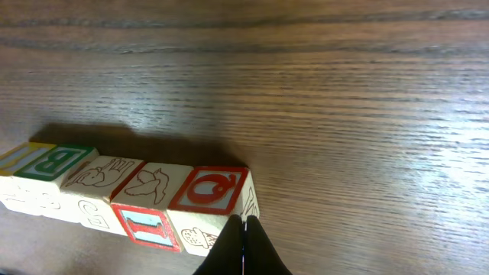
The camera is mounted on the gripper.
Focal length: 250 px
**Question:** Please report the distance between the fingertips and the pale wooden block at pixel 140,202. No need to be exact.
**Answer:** 0.05 m

